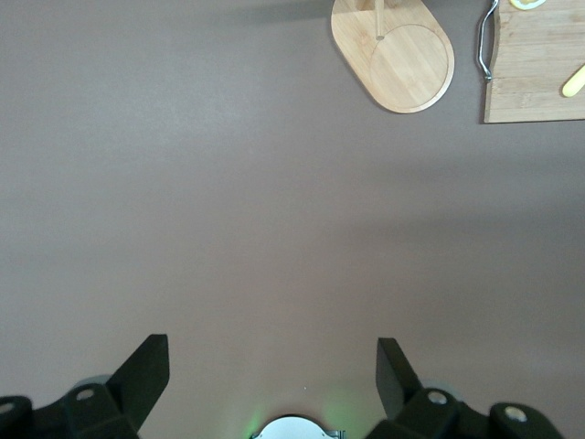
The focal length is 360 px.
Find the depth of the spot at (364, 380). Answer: Its depth is about 68.8 cm.
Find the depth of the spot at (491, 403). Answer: Its depth is about 69.2 cm.
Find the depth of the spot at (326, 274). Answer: Its depth is about 63.7 cm.
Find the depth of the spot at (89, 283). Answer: Its depth is about 65.5 cm.
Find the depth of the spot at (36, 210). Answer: Its depth is about 62.3 cm.
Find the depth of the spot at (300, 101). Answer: Its depth is about 56.6 cm.
